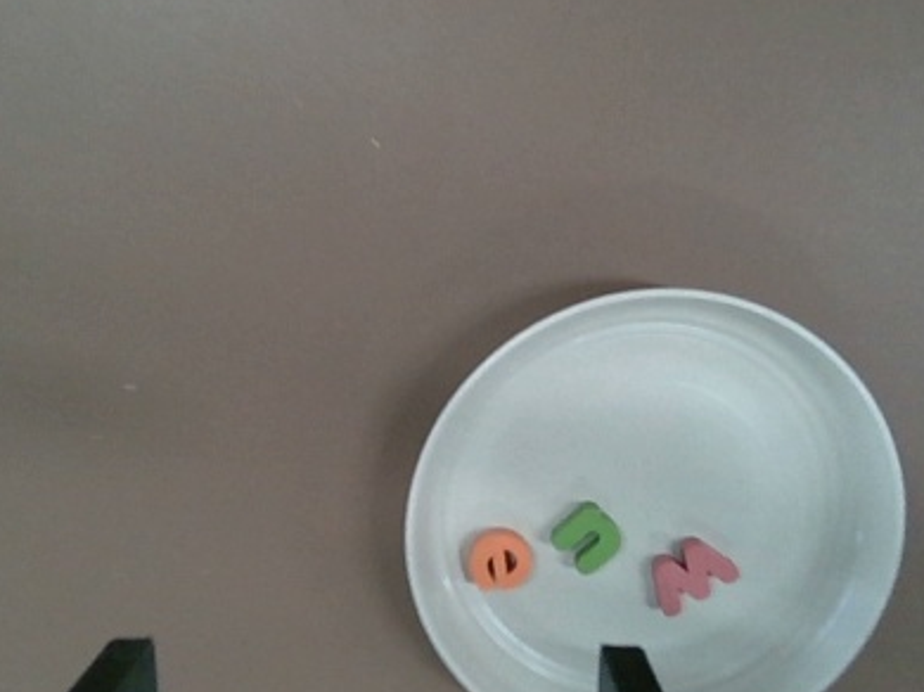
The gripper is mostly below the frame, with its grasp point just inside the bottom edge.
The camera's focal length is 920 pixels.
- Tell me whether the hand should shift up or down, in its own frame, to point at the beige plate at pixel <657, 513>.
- down
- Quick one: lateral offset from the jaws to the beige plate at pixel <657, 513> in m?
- right: 0.102 m
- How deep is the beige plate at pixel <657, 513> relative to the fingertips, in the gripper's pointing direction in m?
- around 0.215 m
